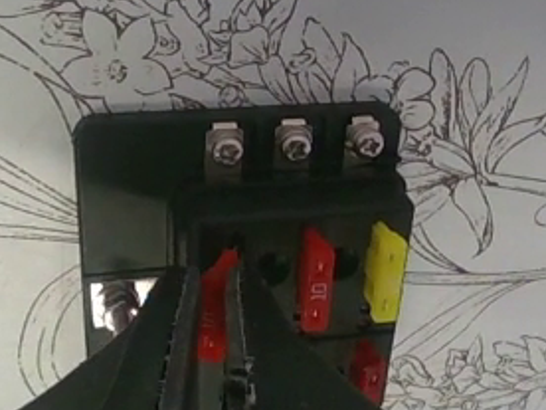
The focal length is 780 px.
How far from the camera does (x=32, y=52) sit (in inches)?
5.82

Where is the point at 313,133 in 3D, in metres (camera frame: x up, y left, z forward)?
(0.015, -0.008, 0.165)

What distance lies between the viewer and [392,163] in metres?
0.174

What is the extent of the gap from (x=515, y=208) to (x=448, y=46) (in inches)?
1.93

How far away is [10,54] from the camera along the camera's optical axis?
0.482 ft

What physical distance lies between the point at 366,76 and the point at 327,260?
1.66 inches

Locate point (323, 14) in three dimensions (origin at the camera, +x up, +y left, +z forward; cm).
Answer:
(3.9, -1.0, 16.1)

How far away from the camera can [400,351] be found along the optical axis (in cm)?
20.9

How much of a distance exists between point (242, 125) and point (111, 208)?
0.032 meters

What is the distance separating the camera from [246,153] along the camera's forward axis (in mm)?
162

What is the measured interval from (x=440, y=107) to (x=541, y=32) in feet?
0.090

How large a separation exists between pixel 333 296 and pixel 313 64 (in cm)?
4.9

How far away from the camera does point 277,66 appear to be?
0.163 m

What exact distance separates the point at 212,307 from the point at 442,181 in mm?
69

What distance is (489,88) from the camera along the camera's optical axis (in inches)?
7.07

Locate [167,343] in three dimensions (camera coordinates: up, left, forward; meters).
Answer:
(-0.018, 0.014, 0.101)

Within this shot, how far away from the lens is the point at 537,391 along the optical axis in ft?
0.757

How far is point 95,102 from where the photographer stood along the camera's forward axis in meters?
0.156
